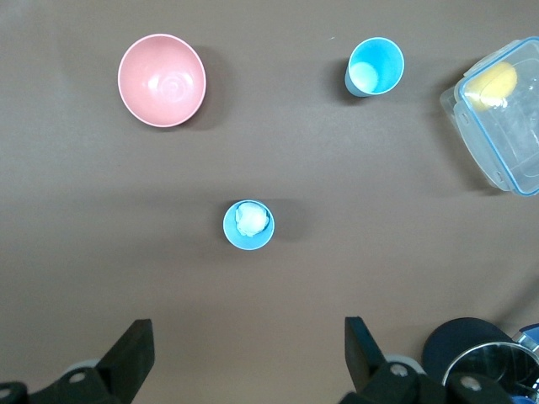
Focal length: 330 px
camera range to the small light-blue plastic cup located at x=258, y=240: 527 mm
the pink bowl located at x=162, y=75 measured width: 134 mm
depth reading for the pink bowl located at x=162, y=75: 524 mm
